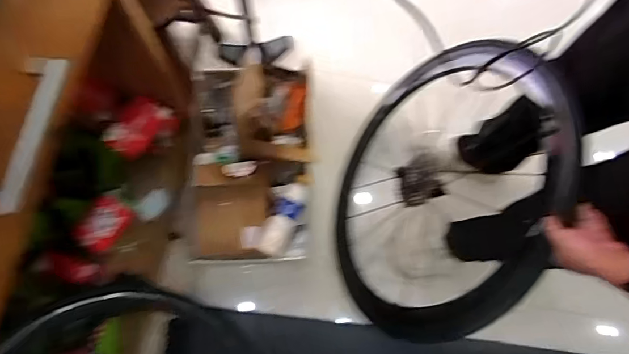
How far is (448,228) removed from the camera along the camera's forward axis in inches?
44.31

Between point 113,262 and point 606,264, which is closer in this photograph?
point 606,264

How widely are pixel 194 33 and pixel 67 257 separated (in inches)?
28.64

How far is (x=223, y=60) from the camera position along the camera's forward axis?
1.35m

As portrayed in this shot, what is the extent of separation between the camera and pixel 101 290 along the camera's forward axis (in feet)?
3.19

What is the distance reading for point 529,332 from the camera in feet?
3.77

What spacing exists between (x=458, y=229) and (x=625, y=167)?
0.51 meters

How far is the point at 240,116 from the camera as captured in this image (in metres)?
0.97

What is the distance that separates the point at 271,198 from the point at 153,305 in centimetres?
38.6

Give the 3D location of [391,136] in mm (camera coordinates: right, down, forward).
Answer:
(225, -119, 1246)

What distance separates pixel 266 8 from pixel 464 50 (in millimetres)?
702

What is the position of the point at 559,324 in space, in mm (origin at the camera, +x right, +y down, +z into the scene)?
(679, 410, 1161)

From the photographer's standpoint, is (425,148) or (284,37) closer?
(425,148)

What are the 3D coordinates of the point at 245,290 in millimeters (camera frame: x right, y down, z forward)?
(-195, 318, 1176)

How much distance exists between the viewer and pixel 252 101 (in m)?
1.01

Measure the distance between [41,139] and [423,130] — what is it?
99.5cm

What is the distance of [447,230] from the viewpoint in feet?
3.69

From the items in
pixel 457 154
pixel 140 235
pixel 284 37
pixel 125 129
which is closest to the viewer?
pixel 125 129

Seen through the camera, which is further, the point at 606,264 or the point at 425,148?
the point at 425,148

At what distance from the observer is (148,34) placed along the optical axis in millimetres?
897

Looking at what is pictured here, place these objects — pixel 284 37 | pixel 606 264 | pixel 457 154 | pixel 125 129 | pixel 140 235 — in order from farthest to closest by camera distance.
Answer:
1. pixel 284 37
2. pixel 457 154
3. pixel 140 235
4. pixel 125 129
5. pixel 606 264

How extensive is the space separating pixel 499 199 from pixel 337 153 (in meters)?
0.44

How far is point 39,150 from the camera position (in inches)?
18.48
